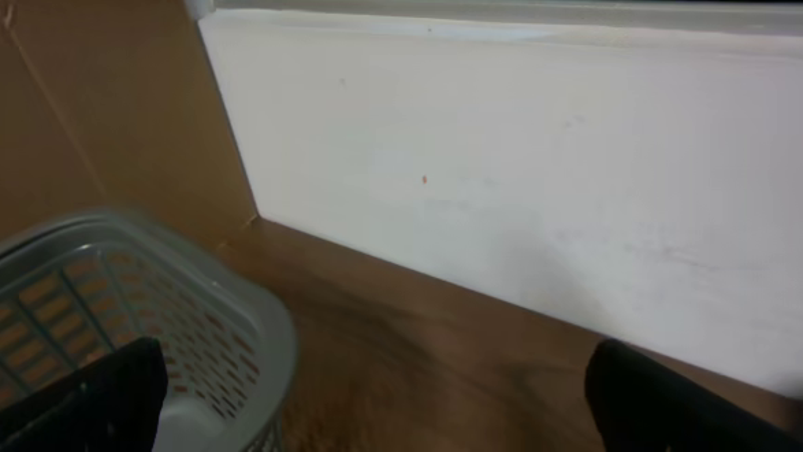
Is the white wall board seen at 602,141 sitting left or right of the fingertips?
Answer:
Right.
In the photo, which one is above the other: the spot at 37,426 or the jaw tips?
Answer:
The jaw tips.
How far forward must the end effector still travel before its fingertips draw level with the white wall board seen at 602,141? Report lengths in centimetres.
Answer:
34.3 centimetres.
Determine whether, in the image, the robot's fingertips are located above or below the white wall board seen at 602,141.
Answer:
Below.
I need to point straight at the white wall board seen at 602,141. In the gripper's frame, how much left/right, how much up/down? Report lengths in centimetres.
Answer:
Right 22.3 centimetres, then down 6.0 centimetres.
